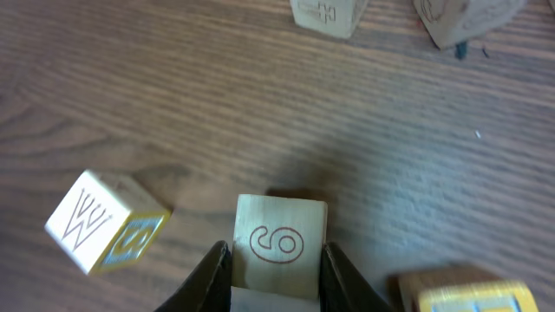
When the spot at [269, 204] and the spot at [257, 170] are compared by camera distance, the farther is the spot at [257, 170].
The depth of the spot at [185, 214] is 13.5 centimetres.
The spot at [40, 269] and the spot at [244, 13] sit about 17.4 centimetres from each other.
Along the camera's viewing axis, the spot at [244, 13] is 15.1 centimetres out.
Seen from the camera, of the spot at [298, 147] and the spot at [114, 152] the further one is the spot at [114, 152].
In this image, the depth of the spot at [40, 269] is roughly 14.7 centimetres.
The spot at [185, 214] lies at a distance from the spot at [114, 152] of about 5.6 centimetres.
